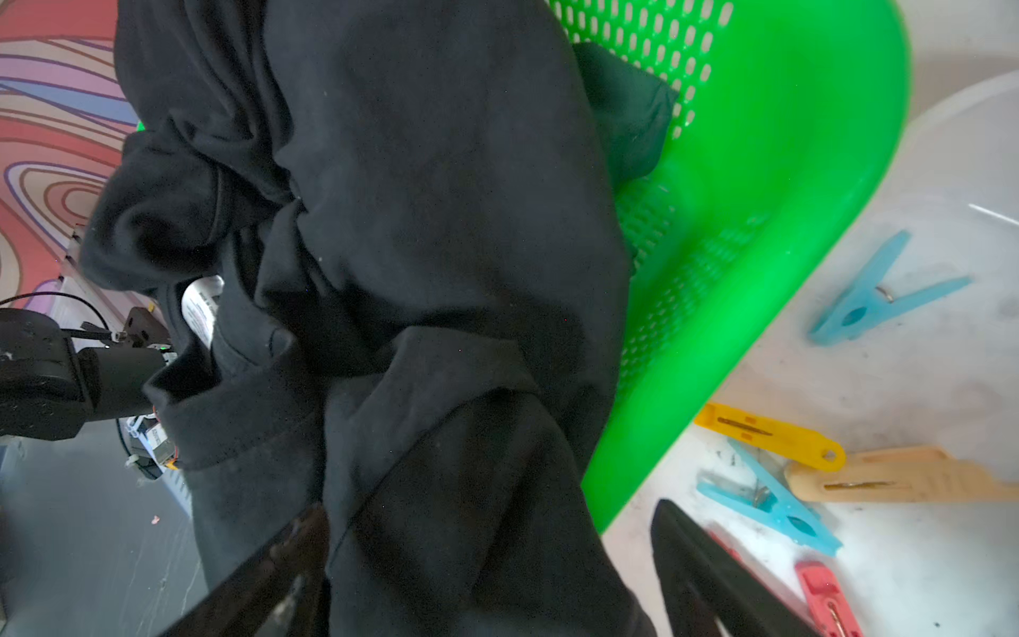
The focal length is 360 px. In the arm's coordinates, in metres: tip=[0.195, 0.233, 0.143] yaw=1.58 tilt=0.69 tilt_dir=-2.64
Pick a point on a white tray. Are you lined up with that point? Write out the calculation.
White tray: pixel (910, 358)
Spot straight below the gripper: (503, 512)
Offset right in the picture ~ 0.158 m
Offset up in the picture ~ 0.044 m
Picture right, in the arm's axes = (cos(yaw), sin(yaw)) = (cos(1.58), sin(1.58)) = (-0.009, 1.000)
Picture up, in the arm's axes = (-sin(yaw), cos(yaw)) = (-1.000, -0.009)
Move = offset right * picture right + offset up * picture up = 0.158 * (-0.009, 1.000) + 0.044 * (-1.000, -0.009) = (-0.045, 0.158) m
Target = tip + move = (0.195, 0.233) + (-0.045, 0.158) = (0.150, 0.391) m
Distance to move = sqrt((-0.045)**2 + 0.158**2) = 0.164 m
Lined up (within 0.02 m)? 0.164 >= 0.02, so no
